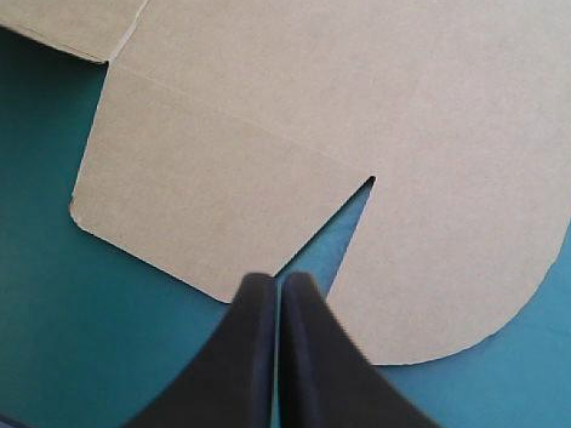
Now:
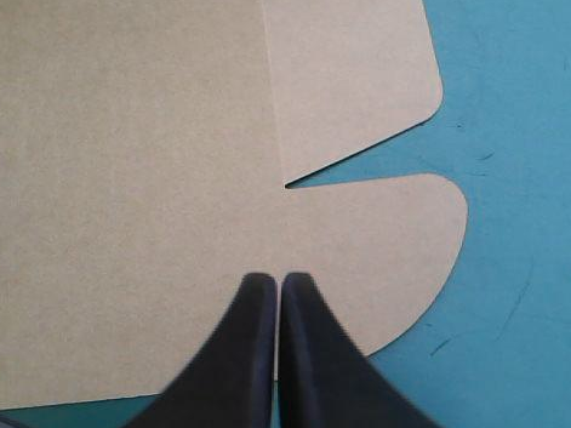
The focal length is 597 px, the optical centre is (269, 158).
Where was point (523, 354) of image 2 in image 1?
[511, 362]
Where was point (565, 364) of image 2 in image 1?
[552, 372]
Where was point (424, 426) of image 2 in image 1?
on the gripper
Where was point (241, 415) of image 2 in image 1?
on the gripper
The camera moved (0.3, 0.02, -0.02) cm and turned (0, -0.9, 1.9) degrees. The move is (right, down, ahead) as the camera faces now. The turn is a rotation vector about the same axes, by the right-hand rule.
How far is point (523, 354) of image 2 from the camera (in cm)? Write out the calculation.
Same point in image 1: (511, 362)
Lens distortion: small
Corrected for the turn = (511, 362) rotated by (0, 0.9, -1.9) degrees = (529, 355)
Disparity in x = 529 - 523 = 6 px, too small to triangulate
Depth ≈ 29.3 cm
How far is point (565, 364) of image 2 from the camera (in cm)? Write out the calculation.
Same point in image 1: (552, 372)
Lens distortion: small
Corrected for the turn = (552, 372) rotated by (0, 0.9, -1.9) degrees = (571, 364)
Disparity in x = 571 - 565 = 6 px, too small to triangulate
Depth ≈ 28.9 cm
